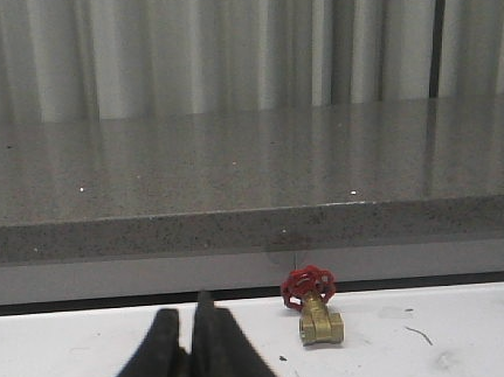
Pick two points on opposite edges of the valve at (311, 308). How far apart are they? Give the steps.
Real size: about 7.1 cm
Opposite edges: (304, 267), (318, 342)
Apparent size = sqrt((318 - 304)^2 + (342 - 267)^2) = 76 px
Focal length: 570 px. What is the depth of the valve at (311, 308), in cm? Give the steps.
Distance from the camera = focal length * real size / apparent size = 570 * 7.1 / 76 = 53.2 cm
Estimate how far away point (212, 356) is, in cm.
9.6
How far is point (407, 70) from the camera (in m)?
1.187
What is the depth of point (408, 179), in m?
0.629
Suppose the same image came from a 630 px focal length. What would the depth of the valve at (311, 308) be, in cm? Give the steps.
Distance from the camera = focal length * real size / apparent size = 630 * 7.1 / 76 = 58.9 cm
